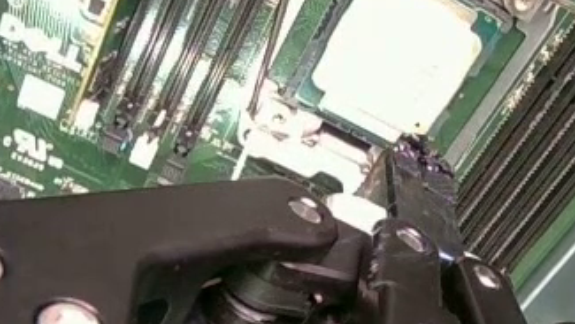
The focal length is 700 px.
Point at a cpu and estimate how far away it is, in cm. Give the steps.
Location: (400, 50)
Edge pixels: (336, 23), (459, 89)
Apparent size = √((459 - 336)² + (89 - 23)²) = 140 px
Actual size ≈ 4.4 cm
Depth = focal length × actual size / apparent size = 700 × 4.4 / 140 = 22.0 cm
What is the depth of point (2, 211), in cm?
7.8
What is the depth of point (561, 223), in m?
0.257
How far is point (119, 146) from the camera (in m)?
0.221
